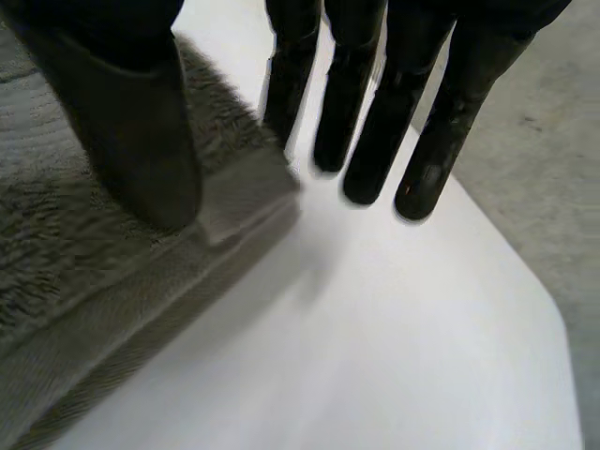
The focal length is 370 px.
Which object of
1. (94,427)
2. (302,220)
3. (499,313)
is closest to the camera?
(94,427)

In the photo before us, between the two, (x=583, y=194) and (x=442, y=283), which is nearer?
(x=442, y=283)

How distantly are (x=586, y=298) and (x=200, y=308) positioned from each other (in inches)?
21.14

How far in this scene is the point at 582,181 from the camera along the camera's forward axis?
0.435 meters

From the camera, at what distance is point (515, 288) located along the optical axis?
16.70 inches

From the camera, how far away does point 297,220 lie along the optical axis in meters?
0.236

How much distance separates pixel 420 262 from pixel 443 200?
144 millimetres

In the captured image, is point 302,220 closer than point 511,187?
Yes

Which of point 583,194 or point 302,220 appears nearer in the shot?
point 302,220

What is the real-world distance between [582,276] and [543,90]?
0.245 meters

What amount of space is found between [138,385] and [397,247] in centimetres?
21.9

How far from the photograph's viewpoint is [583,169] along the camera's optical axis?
430 millimetres

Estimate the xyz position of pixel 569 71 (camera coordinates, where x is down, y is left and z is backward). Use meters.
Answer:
(-0.165, -0.300, -0.402)

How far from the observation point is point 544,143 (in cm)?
44.0

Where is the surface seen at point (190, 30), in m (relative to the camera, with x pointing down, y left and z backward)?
(-0.161, 0.089, -0.309)

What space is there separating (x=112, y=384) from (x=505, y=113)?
49.0 centimetres

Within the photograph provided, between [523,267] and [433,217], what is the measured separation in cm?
20.4

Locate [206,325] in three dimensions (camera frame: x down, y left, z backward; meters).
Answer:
(0.045, 0.039, -0.160)

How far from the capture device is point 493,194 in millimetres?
489

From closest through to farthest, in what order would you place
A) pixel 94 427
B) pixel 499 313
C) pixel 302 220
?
1. pixel 94 427
2. pixel 302 220
3. pixel 499 313

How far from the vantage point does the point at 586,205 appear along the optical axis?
0.443 meters

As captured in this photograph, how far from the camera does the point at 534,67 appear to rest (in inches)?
16.36

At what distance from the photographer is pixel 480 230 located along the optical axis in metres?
0.452
